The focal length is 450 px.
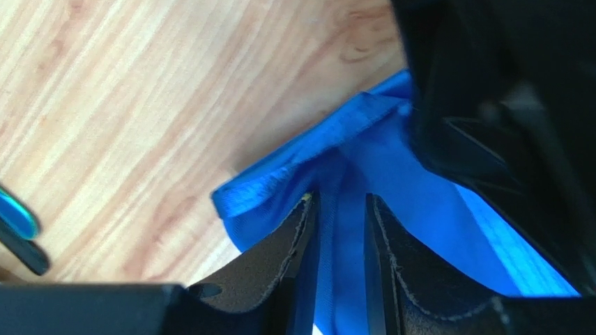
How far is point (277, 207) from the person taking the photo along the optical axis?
0.156 m

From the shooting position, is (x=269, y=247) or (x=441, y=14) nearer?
(x=441, y=14)

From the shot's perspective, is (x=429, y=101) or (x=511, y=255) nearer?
(x=429, y=101)

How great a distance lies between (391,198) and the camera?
0.522ft

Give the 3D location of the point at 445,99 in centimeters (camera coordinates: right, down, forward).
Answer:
(3.3, -1.5, 9.8)

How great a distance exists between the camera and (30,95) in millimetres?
186

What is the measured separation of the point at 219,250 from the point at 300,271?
0.343ft

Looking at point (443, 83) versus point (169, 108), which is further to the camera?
point (169, 108)

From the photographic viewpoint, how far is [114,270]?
0.663 ft

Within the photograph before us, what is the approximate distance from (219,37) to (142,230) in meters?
0.085

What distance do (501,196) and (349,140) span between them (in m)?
0.059

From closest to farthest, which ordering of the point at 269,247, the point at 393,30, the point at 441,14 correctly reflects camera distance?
the point at 441,14 < the point at 269,247 < the point at 393,30

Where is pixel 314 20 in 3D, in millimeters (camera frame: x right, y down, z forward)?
(6, -50, 151)

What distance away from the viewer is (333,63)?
153 mm

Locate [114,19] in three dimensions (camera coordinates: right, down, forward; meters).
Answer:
(-0.066, -0.054, 0.168)

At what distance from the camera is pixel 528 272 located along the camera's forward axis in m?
0.155

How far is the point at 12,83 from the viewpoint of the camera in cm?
18.7

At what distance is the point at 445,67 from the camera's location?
8.9 centimetres

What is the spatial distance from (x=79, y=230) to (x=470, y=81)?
17.5 centimetres

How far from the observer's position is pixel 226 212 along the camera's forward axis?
155 millimetres

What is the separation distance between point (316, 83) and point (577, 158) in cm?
12.0

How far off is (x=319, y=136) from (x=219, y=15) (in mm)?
55

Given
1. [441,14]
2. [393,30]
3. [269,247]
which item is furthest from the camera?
[393,30]
